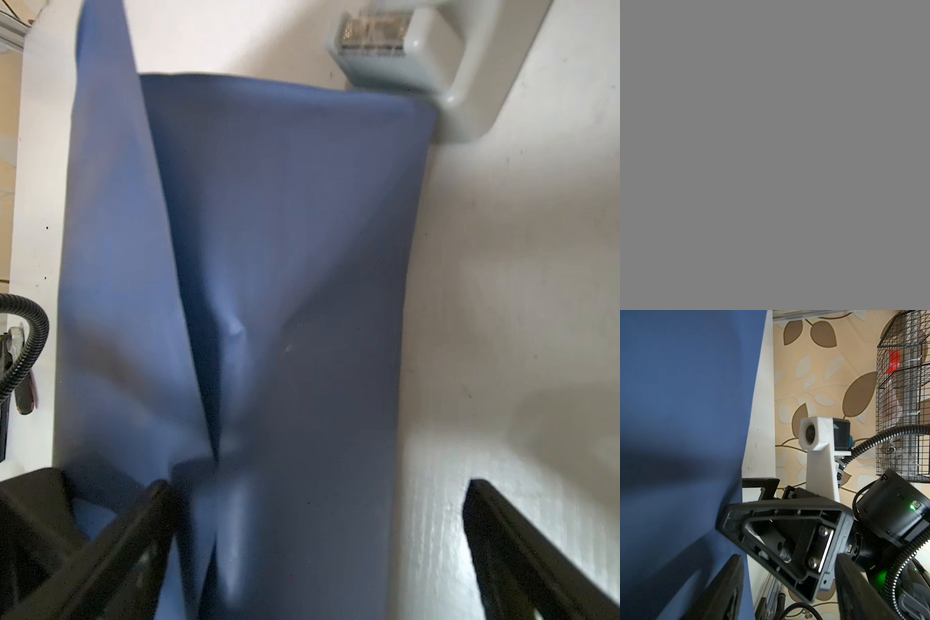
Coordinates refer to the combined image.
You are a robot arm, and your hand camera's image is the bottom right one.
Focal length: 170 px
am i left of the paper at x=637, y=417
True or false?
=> false
